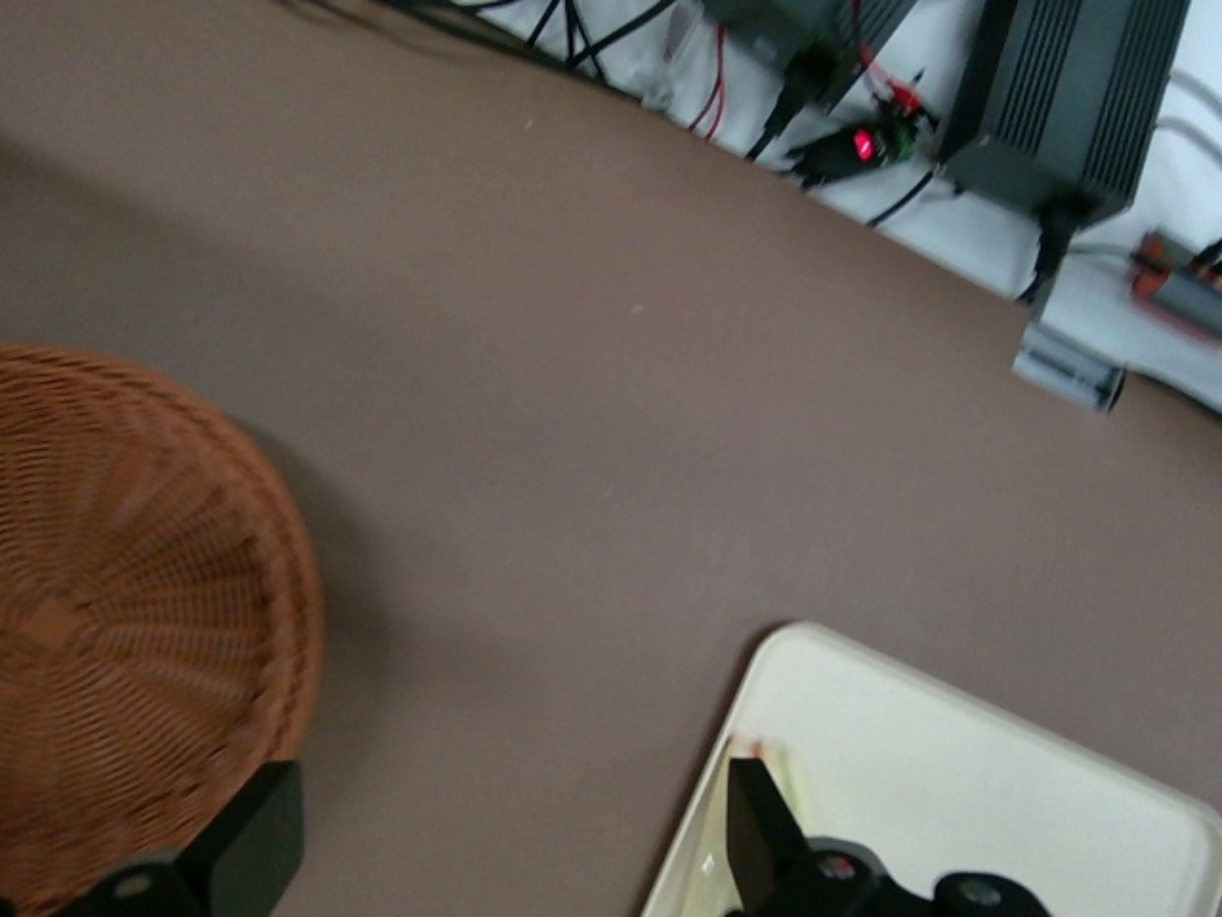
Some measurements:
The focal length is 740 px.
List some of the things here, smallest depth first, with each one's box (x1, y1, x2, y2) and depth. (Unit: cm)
- brown wicker basket: [0, 346, 323, 915]; 41.1 cm
- black electronic device: [705, 0, 916, 111]; 46.6 cm
- black electronic device: [939, 0, 1190, 235]; 47.9 cm
- white plastic tray: [643, 625, 1222, 917]; 48.8 cm
- black electronic device: [789, 99, 930, 187]; 48.8 cm

